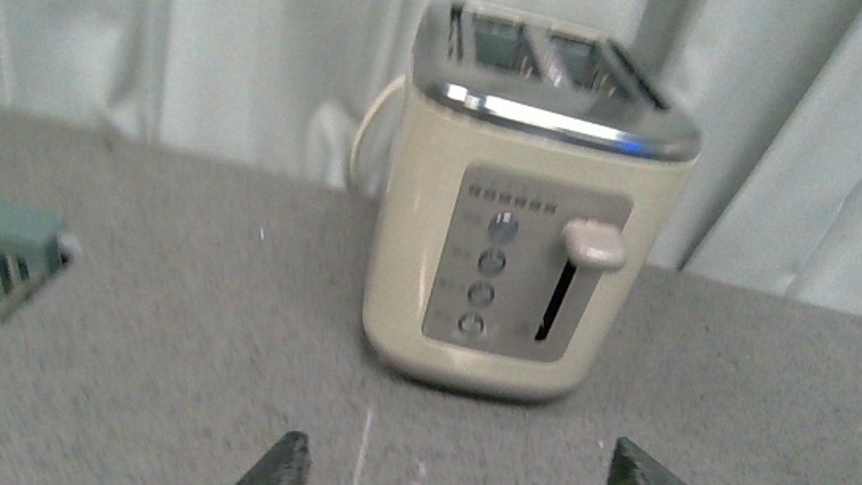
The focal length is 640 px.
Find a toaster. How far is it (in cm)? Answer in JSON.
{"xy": [544, 158], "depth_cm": 29.4}
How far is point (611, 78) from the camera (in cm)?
39.2
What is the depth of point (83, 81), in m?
0.583
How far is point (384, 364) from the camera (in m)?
0.413
